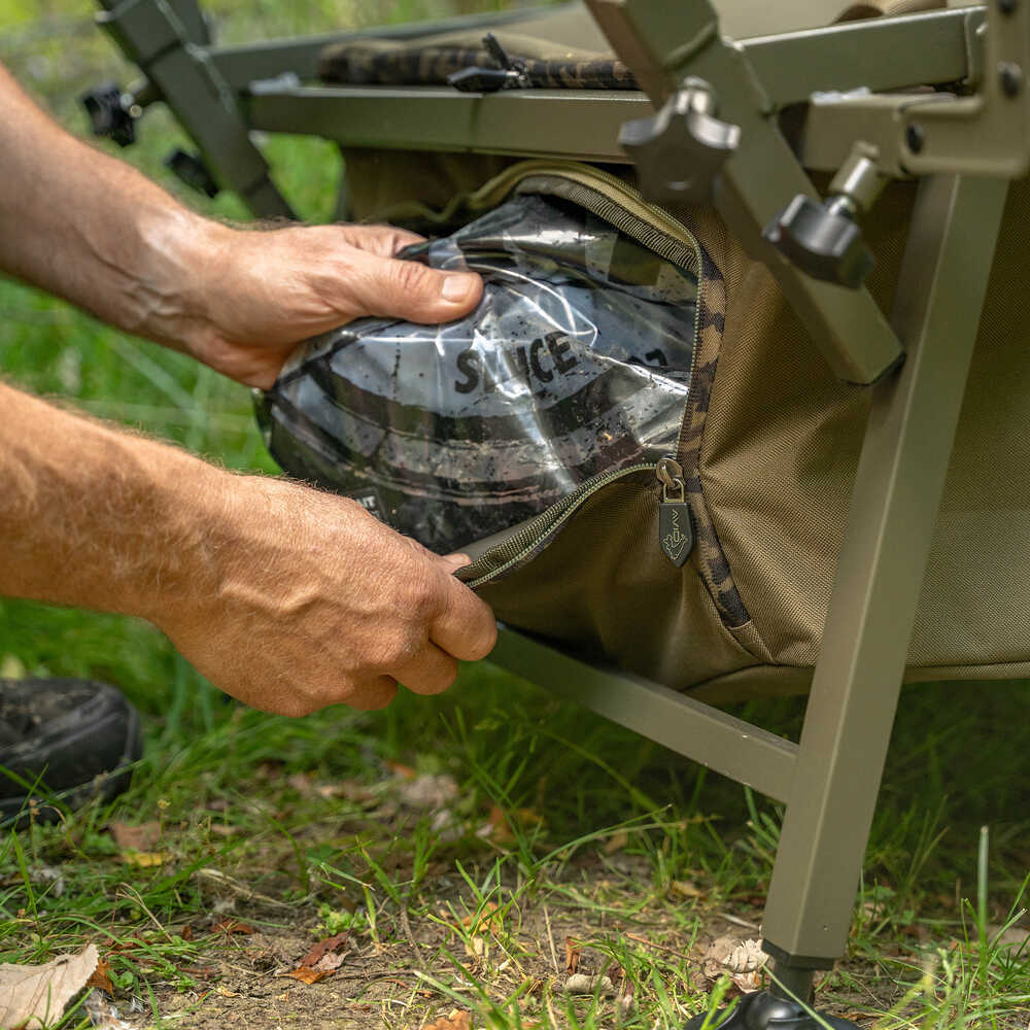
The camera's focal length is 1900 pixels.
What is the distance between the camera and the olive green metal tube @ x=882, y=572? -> Around 63.3 cm.
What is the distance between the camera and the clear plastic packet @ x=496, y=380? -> Around 74.6 cm.
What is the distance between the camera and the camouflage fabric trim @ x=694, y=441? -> Around 69.1 cm.
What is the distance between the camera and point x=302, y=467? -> Around 81.6 cm.
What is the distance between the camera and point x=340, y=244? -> Around 81.1 cm.
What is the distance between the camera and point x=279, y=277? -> Around 82.4 cm.
